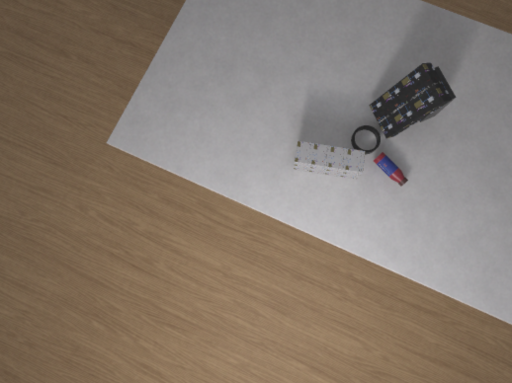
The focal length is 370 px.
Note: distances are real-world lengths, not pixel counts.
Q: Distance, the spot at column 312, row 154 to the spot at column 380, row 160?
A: 22.8 centimetres.
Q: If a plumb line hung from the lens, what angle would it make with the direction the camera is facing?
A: 10 degrees.
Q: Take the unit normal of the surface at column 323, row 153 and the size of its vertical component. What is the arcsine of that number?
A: 90 degrees.
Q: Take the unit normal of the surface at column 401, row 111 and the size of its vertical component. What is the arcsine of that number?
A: 33 degrees.
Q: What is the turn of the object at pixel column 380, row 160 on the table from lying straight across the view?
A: 48 degrees.
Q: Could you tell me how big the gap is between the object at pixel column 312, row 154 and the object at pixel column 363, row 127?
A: 2.4 centimetres.
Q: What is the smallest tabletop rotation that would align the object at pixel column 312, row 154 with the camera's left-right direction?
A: 10 degrees.
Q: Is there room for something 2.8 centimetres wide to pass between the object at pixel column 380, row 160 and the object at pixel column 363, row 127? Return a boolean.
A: False
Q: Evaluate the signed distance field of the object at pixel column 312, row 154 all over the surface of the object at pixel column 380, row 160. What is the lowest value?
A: 4.4 centimetres.
